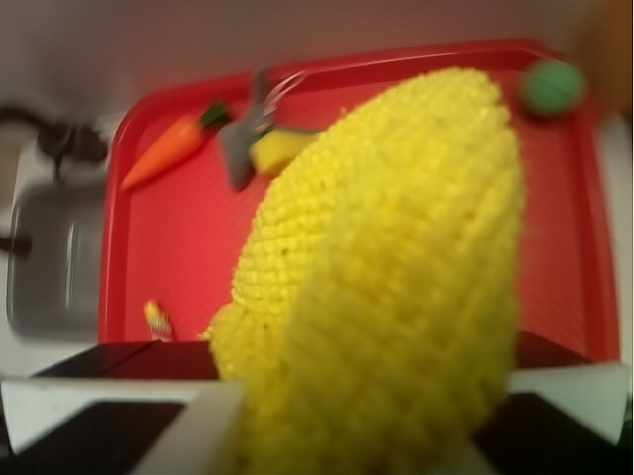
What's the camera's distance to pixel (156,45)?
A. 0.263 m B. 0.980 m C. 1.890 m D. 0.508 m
A. 0.263 m
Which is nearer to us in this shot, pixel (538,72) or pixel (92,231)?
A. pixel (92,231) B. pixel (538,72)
B. pixel (538,72)
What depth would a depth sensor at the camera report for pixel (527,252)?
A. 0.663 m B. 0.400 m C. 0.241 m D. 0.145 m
C. 0.241 m
